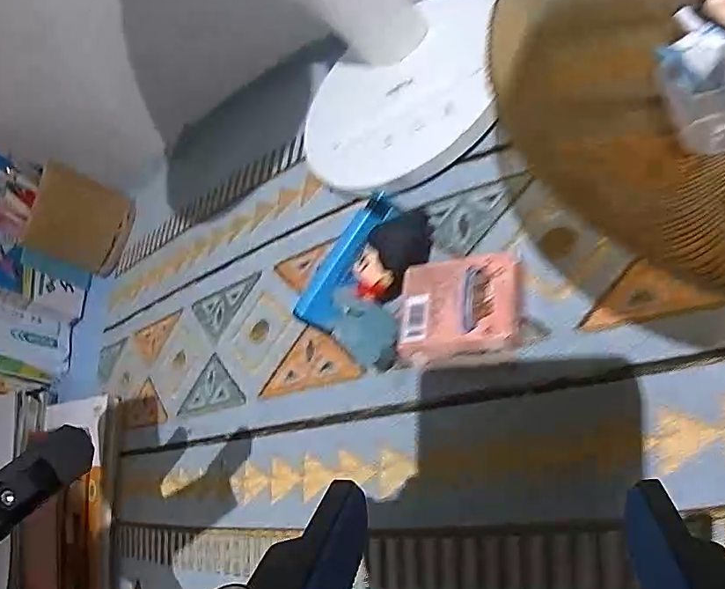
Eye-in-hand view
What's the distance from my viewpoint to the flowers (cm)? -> Not in frame.
Locate the pink box with one point. -> x=458, y=309
Please tell me the depth of the point at x=379, y=438 as seen from the camera. Give it in cm. -> 26.3 centimeters.
